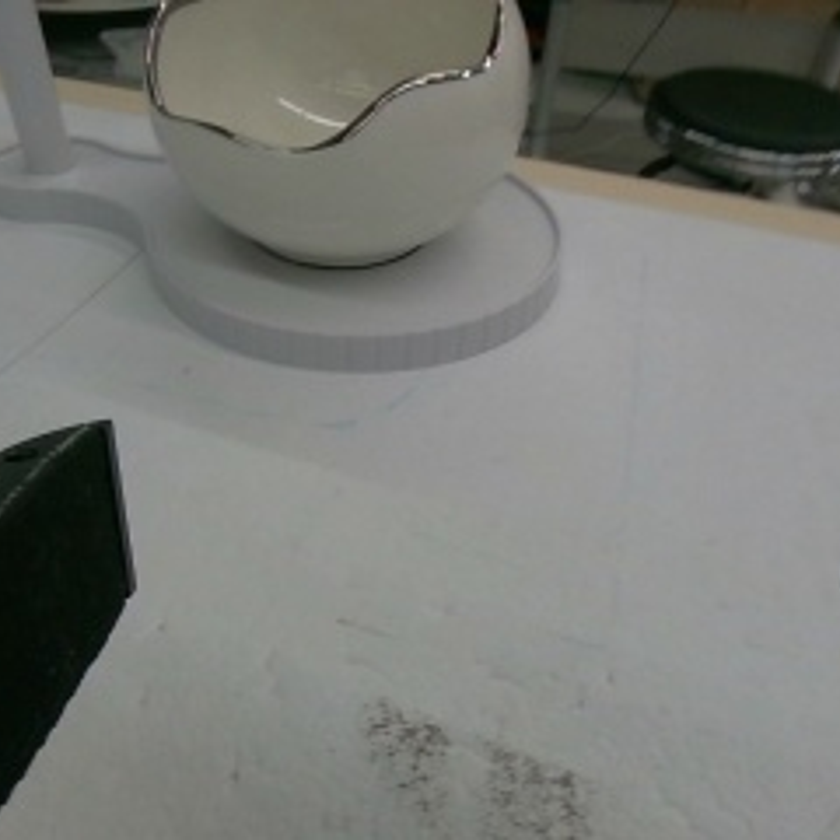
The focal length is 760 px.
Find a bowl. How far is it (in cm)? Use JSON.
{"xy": [267, 64], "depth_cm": 31.0}
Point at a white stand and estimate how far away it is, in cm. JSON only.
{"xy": [425, 309], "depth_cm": 26.3}
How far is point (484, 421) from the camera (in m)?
0.25
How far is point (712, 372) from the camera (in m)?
0.27
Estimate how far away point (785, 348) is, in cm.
28.7
